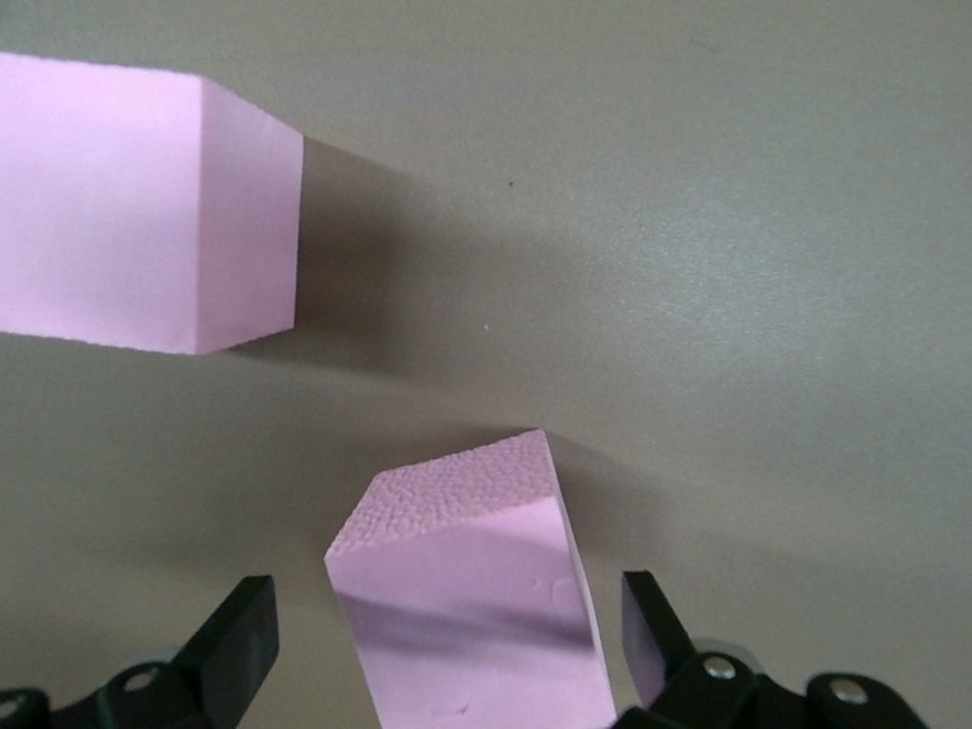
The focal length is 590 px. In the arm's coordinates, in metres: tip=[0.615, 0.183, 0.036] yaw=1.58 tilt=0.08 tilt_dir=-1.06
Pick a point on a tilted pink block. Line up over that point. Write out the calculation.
Tilted pink block: at (463, 609)
Where the gripper would land: (450, 580)
Offset right in the picture ~ 0.006 m
Offset up in the picture ~ 0.005 m, after correcting for the viewing angle (in raw pixels, the point is below the landing spot)
Picture right, in the arm's axes = (cos(yaw), sin(yaw)) = (cos(1.58), sin(1.58)) = (-0.009, 1.000)
Picture up, in the arm's axes = (-sin(yaw), cos(yaw)) = (-1.000, -0.009)
Move = offset right * picture right + offset up * picture up = 0.006 * (-0.009, 1.000) + 0.005 * (-1.000, -0.009) = (-0.005, 0.006) m
New position = tip + move = (0.615, 0.183) + (-0.005, 0.006) = (0.610, 0.189) m
Length of the move = sqrt((-0.005)**2 + 0.006**2) = 0.008 m
Lined up before moving (within 0.02 m)? 0.008 < 0.02, so yes
